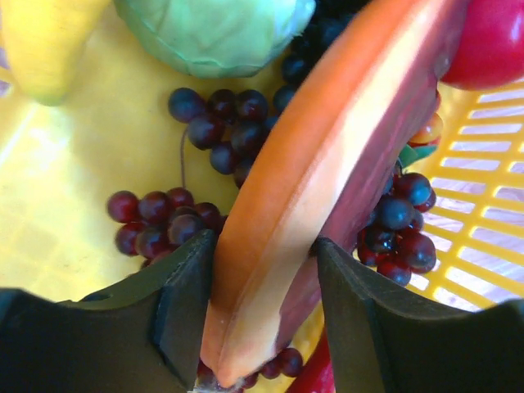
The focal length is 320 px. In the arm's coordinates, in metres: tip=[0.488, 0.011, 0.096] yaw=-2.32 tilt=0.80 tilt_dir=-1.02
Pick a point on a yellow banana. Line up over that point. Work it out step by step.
Yellow banana: at (46, 33)
Going straight down, the gripper lands at: (265, 239)
Error right in the picture: about -0.086 m
Error up in the picture: about 0.082 m
Picture right, in the arm's axes = (cos(yaw), sin(yaw)) = (cos(-2.32), sin(-2.32)) = (-0.681, -0.732)
Picture up, in the arm's axes = (-sin(yaw), cos(yaw)) = (0.732, -0.681)
Move = error right * picture right + error up * picture up = -0.086 * (-0.681, -0.732) + 0.082 * (0.732, -0.681) = (0.119, 0.007) m
Target = tip + move = (0.488, 0.011) + (0.119, 0.007) = (0.607, 0.018) m
Distance to move = sqrt(0.119^2 + 0.007^2) = 0.119 m
Lined up before the move (within 0.02 m)? 0.119 >= 0.02, so no
